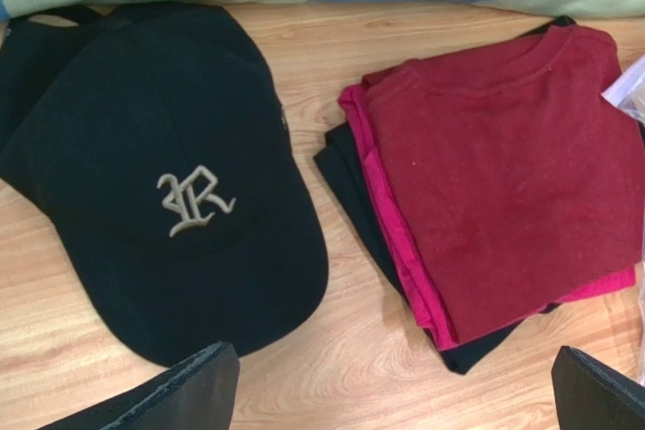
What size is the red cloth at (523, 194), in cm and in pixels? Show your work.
Real size ~ 21.8 cm
Edge pixels: (482, 47), (554, 300)
Size in the image = sqrt((554 - 482)**2 + (300 - 47)**2) = 263 px
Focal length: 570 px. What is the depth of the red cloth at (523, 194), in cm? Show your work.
Depth = focal length * real size / size in the image = 570 * 21.8 / 263 = 47.2 cm
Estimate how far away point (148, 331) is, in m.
0.380
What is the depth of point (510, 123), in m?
0.463
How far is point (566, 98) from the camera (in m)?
0.482
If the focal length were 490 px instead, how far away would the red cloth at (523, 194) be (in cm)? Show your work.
Depth = focal length * real size / size in the image = 490 * 21.8 / 263 = 40.6 cm
